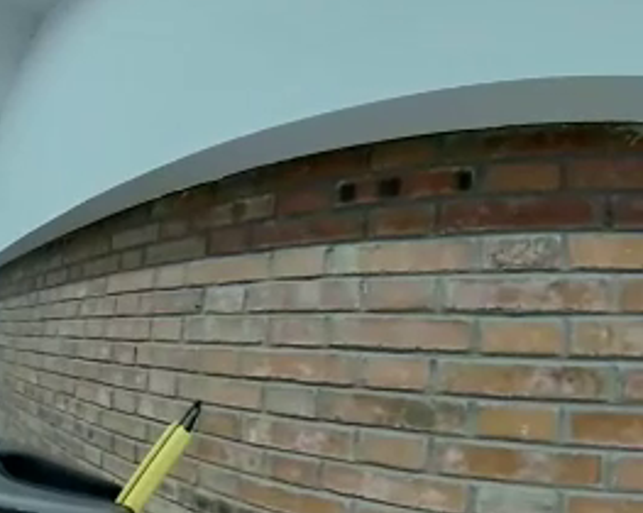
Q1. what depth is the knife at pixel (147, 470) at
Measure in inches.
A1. 8.6

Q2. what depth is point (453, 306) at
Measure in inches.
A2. 18.7

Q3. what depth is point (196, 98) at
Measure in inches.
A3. 25.1

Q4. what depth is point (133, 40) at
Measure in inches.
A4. 32.9

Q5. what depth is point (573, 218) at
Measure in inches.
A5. 16.3

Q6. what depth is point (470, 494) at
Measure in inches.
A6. 15.5

